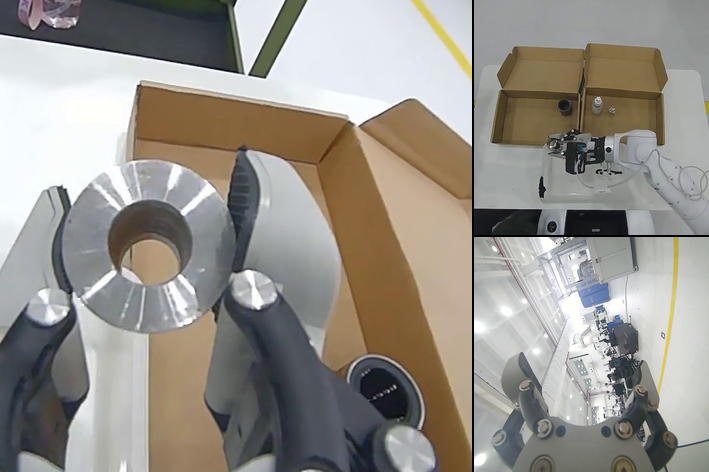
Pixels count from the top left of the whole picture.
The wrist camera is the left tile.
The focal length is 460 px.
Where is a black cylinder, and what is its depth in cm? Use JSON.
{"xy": [382, 392], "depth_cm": 28.4}
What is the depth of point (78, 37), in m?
0.845
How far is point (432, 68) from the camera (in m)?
2.094
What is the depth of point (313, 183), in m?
0.467
